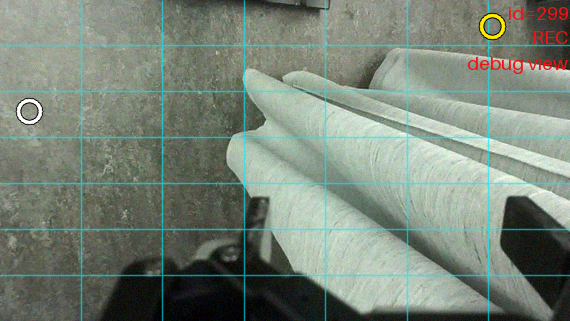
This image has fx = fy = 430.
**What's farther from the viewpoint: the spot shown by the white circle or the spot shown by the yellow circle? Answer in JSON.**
{"answer": "spot shown by the yellow circle"}

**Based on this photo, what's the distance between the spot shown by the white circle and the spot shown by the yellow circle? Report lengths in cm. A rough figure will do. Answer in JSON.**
{"answer_cm": 162}

